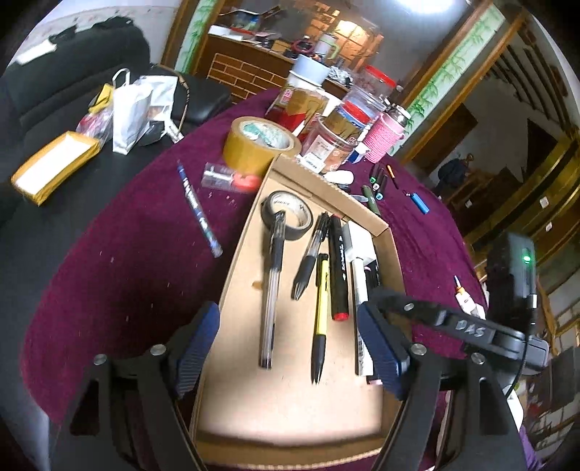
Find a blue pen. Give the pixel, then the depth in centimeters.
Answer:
[199,214], 21.8 centimeters

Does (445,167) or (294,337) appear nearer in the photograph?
(294,337)

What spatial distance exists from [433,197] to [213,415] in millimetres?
969

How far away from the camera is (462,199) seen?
2.72m

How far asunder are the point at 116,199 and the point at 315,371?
0.26 meters

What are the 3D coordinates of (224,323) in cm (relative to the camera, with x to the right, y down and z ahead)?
(-5.0, 6.3, 16.3)

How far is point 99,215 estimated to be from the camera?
0.17 m

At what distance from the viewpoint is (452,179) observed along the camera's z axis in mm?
2539

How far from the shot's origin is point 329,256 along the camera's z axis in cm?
26.3

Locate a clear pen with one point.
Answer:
(270, 290)

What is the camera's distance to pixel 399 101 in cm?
102.5

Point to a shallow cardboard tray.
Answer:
(239,253)

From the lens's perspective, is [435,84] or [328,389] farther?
[435,84]

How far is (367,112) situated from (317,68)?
17.1cm

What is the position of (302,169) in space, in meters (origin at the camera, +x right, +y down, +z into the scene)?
(0.019, -0.096, 0.277)

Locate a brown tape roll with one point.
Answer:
[261,144]

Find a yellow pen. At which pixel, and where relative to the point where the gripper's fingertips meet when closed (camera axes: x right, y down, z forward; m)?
[321, 319], offset (0.032, 0.038, 0.073)

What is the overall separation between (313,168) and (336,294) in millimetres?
194

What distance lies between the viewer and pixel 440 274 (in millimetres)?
419

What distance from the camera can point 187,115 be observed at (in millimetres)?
848

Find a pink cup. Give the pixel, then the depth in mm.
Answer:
[384, 137], 511 mm

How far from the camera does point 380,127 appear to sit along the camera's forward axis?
1.640ft

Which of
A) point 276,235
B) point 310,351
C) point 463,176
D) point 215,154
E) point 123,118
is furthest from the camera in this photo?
point 463,176
